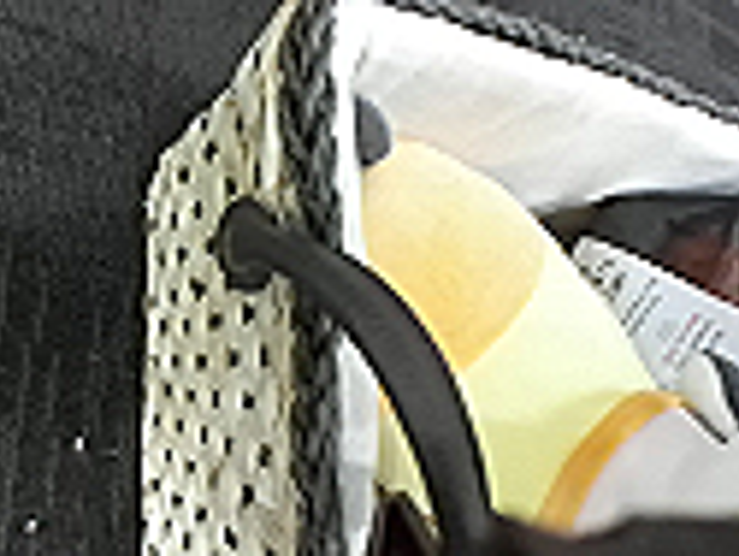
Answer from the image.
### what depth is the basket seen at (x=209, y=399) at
The camera is 19.2 centimetres from the basket seen at (x=209, y=399).

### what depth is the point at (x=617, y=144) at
The camera is 28.5 centimetres from the point at (x=617, y=144).

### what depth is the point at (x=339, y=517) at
The camera is 13.8 centimetres from the point at (x=339, y=517).

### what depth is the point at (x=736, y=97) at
The camera is 75.8 centimetres from the point at (x=736, y=97).

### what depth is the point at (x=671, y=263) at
The camera is 34.0 centimetres from the point at (x=671, y=263).

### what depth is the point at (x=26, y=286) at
The camera is 24.6 centimetres from the point at (x=26, y=286).

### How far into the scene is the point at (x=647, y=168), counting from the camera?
Approximately 31.6 centimetres.

